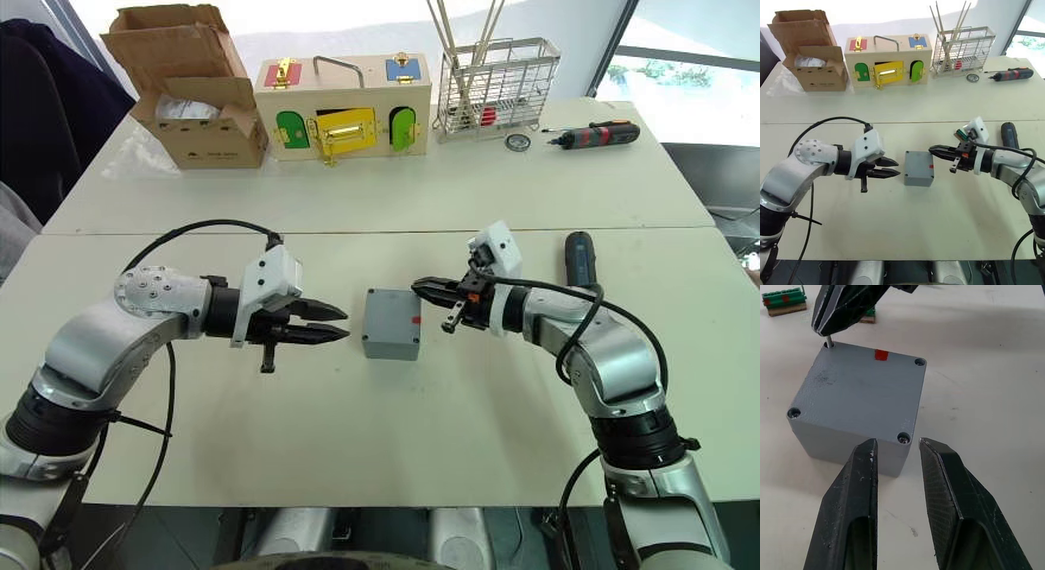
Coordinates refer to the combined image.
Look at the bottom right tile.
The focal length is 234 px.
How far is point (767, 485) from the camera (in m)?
0.17
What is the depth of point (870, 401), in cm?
14.2
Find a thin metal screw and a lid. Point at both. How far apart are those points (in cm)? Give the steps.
Thin metal screw: at (827, 343), depth ~ 16.4 cm
Lid: at (859, 386), depth ~ 14.8 cm
Difference in the image plane ~ 4.1 cm
Depth difference = 16.4 - 14.8 = 1.6 cm
Straight-line distance = sqrt(difference in the image plane**2 + depth difference**2) = sqrt(4.1**2 + 1.6**2) = 4.4 cm
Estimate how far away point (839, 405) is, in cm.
14.0
